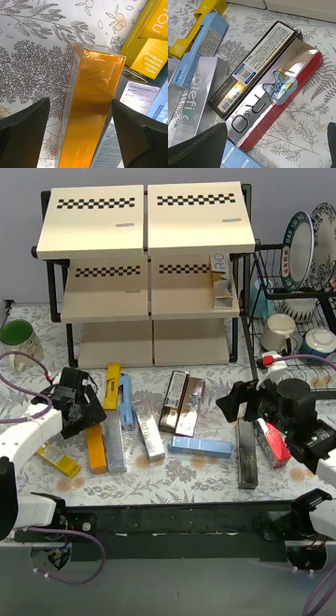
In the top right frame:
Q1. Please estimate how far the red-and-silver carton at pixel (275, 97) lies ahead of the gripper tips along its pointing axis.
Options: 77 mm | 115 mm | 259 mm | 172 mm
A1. 115 mm

